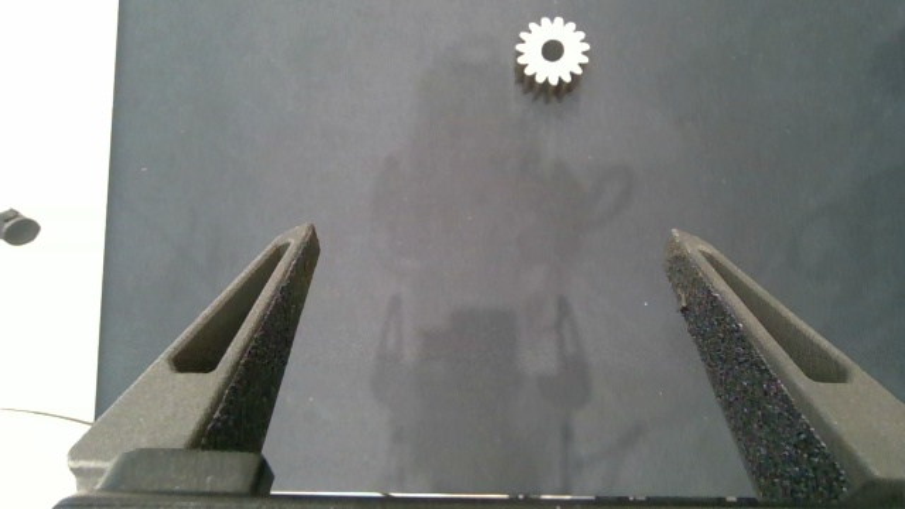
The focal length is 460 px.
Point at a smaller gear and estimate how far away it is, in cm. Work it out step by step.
Position in the image: (555, 47)
Endpoints: (521, 42), (582, 66)
Span in the image = sqrt((582 - 521)^2 + (66 - 42)^2) = 66 px
Real span ≈ 3.9 cm
Distance = focal length * real span / span in the image = 460 * 3.9 / 66 = 27.2 cm
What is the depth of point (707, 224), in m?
0.282
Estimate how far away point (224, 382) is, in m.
0.074
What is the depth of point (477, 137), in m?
0.296
